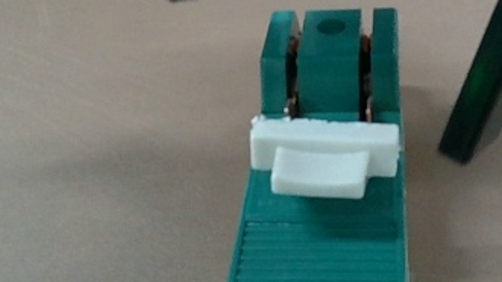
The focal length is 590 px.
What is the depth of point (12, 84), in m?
0.26
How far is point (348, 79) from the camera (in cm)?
17.1
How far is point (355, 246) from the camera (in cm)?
14.2
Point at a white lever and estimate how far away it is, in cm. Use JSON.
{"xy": [325, 156], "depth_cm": 14.4}
